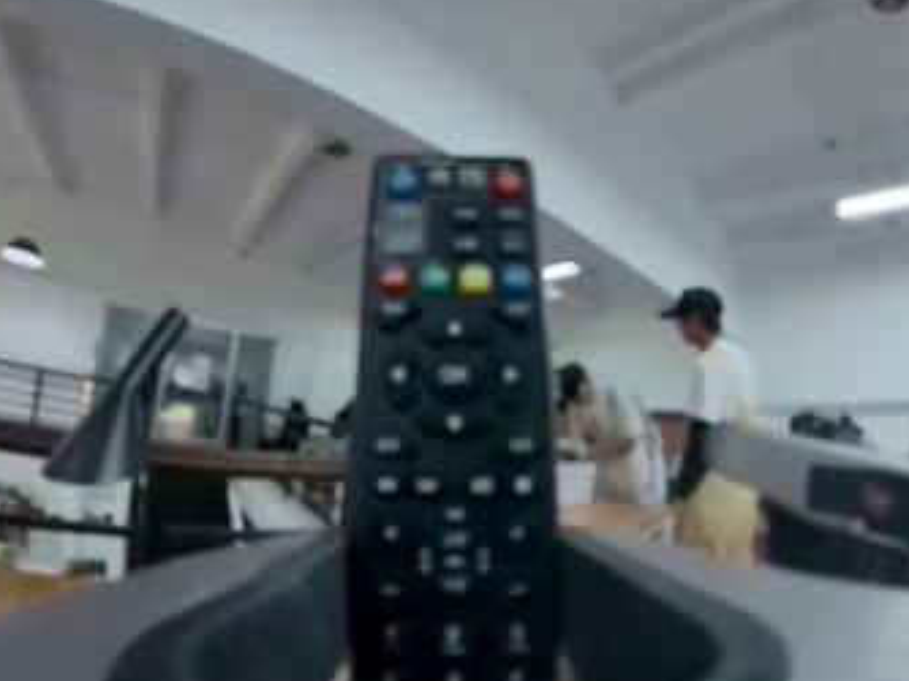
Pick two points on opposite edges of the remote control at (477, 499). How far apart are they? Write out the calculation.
Physical span ≈ 4.9 cm
Endpoints: (346, 503), (553, 497)
Apparent span = sqrt((553 - 346)^2 + (503 - 497)^2) = 207 px
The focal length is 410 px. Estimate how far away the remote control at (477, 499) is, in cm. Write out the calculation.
Distance = focal length * physical span / apparent span = 410 * 4.9 / 207 = 9.7 cm
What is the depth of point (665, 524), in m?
1.641
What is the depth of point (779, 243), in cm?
365.0
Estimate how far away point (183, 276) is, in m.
4.595
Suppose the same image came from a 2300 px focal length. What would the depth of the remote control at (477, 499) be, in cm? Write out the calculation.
Distance = focal length * physical span / apparent span = 2300 * 4.9 / 207 = 54.4 cm
